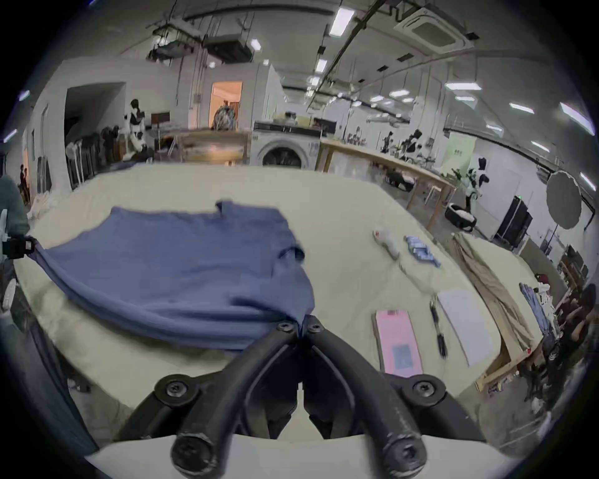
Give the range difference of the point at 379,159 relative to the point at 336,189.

0.60 m

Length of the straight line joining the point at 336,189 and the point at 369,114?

8.03 m

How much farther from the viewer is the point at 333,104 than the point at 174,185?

5.56 m

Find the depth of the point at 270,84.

4.79 m

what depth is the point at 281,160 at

1.49 m

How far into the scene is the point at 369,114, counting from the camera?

6.16 m

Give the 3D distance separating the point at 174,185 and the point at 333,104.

8.16 m

